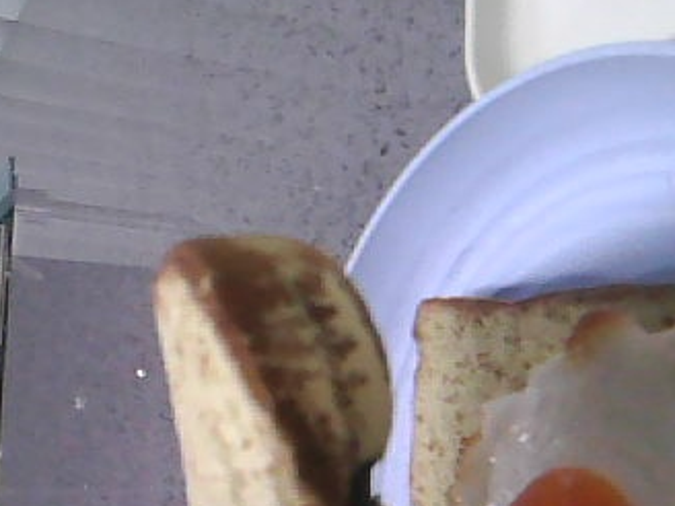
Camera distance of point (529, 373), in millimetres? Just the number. 227
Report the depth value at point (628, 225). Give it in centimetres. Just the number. 23.3
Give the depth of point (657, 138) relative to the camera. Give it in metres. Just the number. 0.219
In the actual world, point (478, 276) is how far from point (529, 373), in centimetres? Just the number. 5.0
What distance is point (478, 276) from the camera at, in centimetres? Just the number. 27.3
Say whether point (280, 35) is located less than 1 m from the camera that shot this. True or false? true
